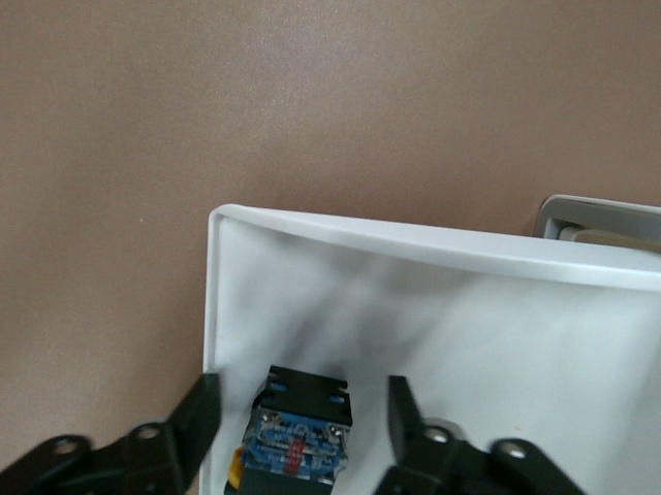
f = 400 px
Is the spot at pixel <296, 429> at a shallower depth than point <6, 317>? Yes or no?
Yes.

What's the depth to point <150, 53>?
7.9 inches.

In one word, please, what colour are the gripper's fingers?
Black

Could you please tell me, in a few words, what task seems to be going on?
Handling a small electronic device

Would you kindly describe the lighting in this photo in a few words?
Dim, with soft shadows

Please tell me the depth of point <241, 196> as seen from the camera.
8.6 inches.

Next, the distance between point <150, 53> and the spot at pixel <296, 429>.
7.5 inches.

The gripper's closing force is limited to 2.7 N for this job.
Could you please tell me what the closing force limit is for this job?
The closing force limit is 2.7 N.

